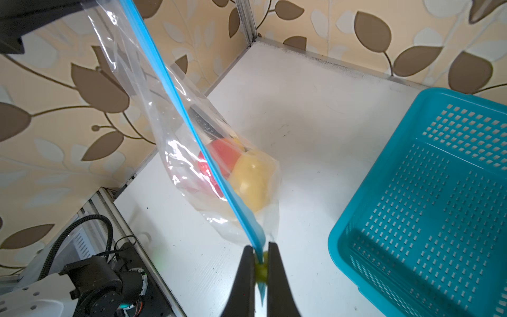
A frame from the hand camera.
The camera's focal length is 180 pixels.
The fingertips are 31 cm off the table.
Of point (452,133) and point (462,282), point (462,282) is lower.
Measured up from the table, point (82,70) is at 23 cm.
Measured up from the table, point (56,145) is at 16 cm.
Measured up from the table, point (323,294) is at 0 cm.
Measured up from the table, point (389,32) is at 9 cm.
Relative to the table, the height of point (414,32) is 10 cm.
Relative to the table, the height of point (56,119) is 20 cm.
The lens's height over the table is 42 cm.
